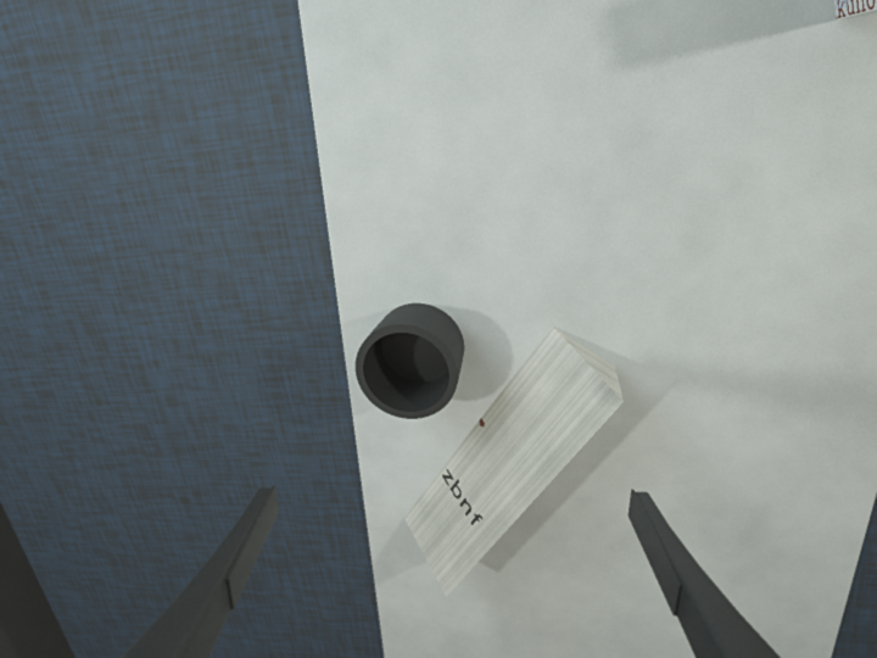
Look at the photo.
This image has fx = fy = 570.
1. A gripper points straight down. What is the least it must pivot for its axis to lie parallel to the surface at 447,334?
around 2 degrees
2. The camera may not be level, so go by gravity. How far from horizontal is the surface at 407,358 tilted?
around 0 degrees
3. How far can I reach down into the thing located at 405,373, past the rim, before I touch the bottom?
around 1.2in
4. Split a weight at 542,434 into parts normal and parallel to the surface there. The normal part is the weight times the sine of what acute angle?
around 46 degrees
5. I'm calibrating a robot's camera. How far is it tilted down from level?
around 66 degrees
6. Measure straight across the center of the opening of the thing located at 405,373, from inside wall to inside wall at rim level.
around 1.7in
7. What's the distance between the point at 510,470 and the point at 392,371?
around 3.2in
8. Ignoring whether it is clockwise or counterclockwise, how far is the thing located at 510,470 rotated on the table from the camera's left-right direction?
around 59 degrees
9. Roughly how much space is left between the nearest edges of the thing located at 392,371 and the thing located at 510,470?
around 1.0in
